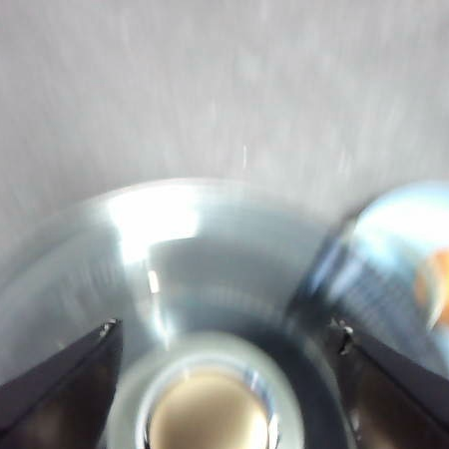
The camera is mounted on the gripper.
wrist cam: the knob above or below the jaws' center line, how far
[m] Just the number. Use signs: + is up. -0.035
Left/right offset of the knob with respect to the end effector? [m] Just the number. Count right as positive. -0.007
